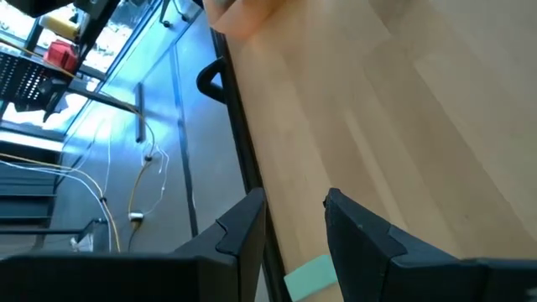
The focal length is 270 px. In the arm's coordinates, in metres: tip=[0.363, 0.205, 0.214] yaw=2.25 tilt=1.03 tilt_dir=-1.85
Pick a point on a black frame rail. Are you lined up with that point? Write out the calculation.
Black frame rail: at (239, 143)
Where the gripper would land if lowered vertically: (441, 242)
Offset right in the image ≈ -0.238 m
Offset up in the image ≈ 0.167 m
Image right, in the arm's axes = (cos(yaw), sin(yaw)) = (cos(2.25), sin(2.25)) = (-0.628, 0.778)
Image up, in the arm's axes = (-sin(yaw), cos(yaw)) = (-0.778, -0.628)
Move = offset right × image right + offset up × image up = -0.238 × (-0.628, 0.778) + 0.167 × (-0.778, -0.628) = (0.020, -0.290) m
Goal = tip + move = (0.363, 0.205) + (0.020, -0.290) = (0.383, -0.085) m
Distance to move = √(0.020² + (-0.290)²) = 0.291 m
Lined up (within 0.02 m)? 0.291 ≥ 0.02, so no
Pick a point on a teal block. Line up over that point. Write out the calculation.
Teal block: at (312, 275)
Where the gripper would land if lowered vertically: (441, 242)
Offset right in the image ≈ -0.133 m
Offset up in the image ≈ -0.026 m
Image right, in the arm's axes = (cos(yaw), sin(yaw)) = (cos(2.25), sin(2.25)) = (-0.628, 0.778)
Image up, in the arm's axes = (-sin(yaw), cos(yaw)) = (-0.778, -0.628)
Move = offset right × image right + offset up × image up = -0.133 × (-0.628, 0.778) + (-0.026) × (-0.778, -0.628) = (0.104, -0.087) m
Goal = tip + move = (0.363, 0.205) + (0.104, -0.087) = (0.467, 0.118) m
Distance to move = √(0.104² + (-0.087)²) = 0.136 m
Already lined up (within 0.02 m)? 0.136 ≥ 0.02, so no
